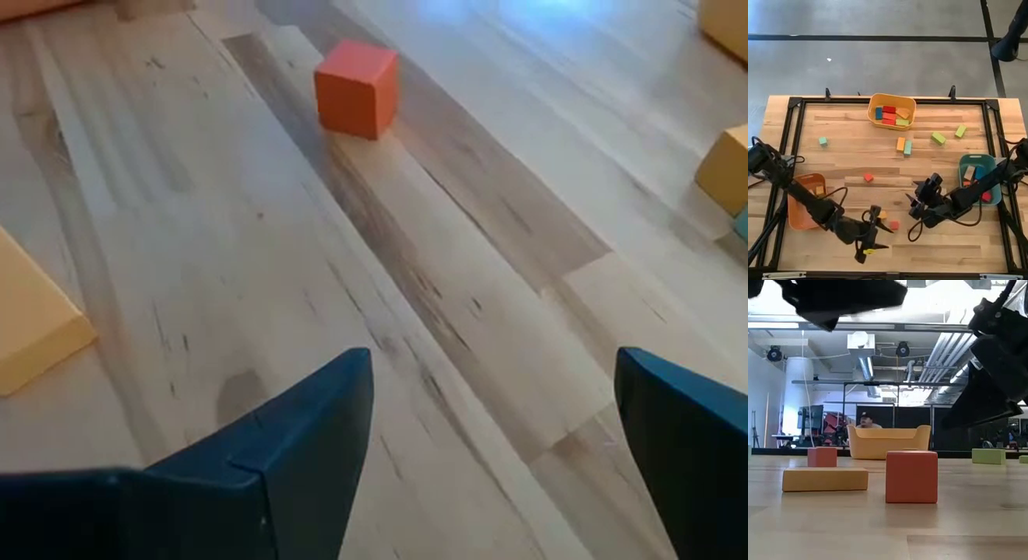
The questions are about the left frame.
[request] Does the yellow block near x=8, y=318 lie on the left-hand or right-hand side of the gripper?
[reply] Left
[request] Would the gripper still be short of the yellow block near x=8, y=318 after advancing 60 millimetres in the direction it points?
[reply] No
